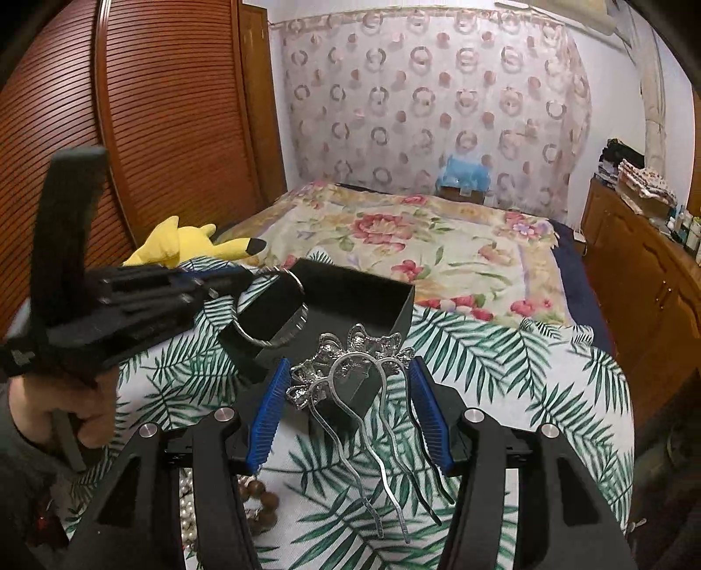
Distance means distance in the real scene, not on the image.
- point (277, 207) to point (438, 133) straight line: 1.266 meters.
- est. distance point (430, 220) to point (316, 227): 0.493 meters.
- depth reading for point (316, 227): 1.118 meters.
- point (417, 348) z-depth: 0.251 meters.
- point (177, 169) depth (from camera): 0.821 meters.
